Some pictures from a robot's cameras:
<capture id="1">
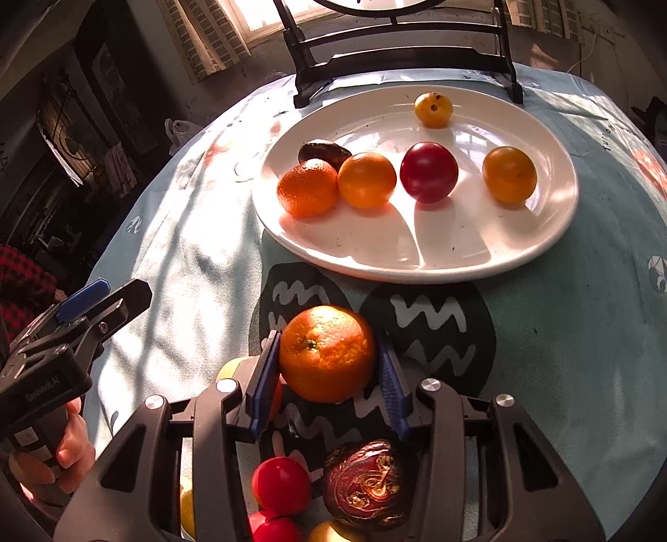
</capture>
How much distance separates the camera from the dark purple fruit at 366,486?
roughly 7.3 cm
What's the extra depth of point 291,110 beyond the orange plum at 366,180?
roughly 20.4 cm
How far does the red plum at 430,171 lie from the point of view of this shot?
roughly 13.5 cm
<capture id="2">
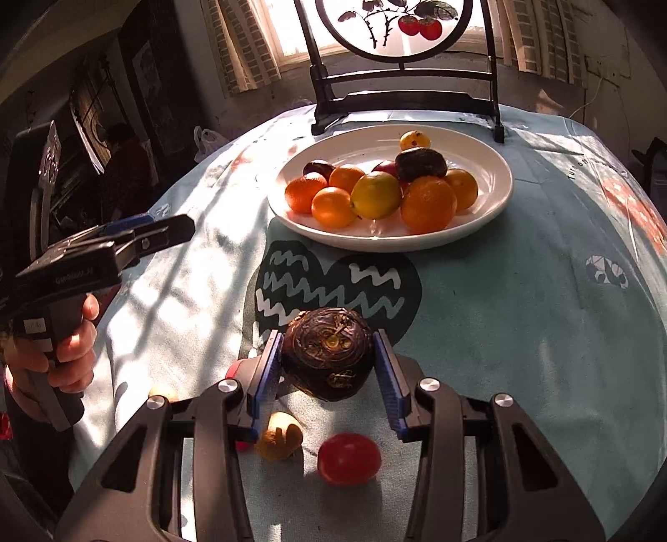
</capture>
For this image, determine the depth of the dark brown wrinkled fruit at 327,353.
roughly 10.7 cm
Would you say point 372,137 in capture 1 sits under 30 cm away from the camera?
yep
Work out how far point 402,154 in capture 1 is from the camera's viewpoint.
roughly 20.0 cm
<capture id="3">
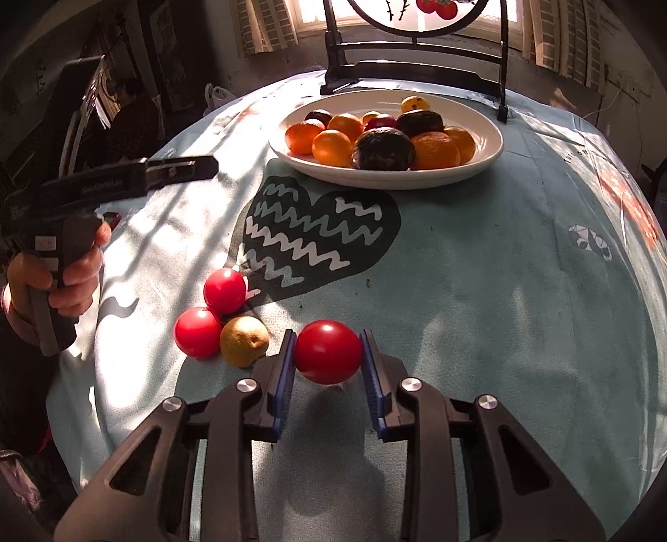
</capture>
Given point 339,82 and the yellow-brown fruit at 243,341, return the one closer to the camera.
the yellow-brown fruit at 243,341
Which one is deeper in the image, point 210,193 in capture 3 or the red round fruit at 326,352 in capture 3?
point 210,193 in capture 3
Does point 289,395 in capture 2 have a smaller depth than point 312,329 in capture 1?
nope
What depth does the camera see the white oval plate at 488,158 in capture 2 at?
roughly 22.8 cm
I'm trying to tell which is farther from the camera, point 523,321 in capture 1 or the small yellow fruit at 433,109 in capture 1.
the small yellow fruit at 433,109 in capture 1
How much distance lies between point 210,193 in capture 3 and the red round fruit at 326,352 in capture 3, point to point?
roughly 23.7 cm
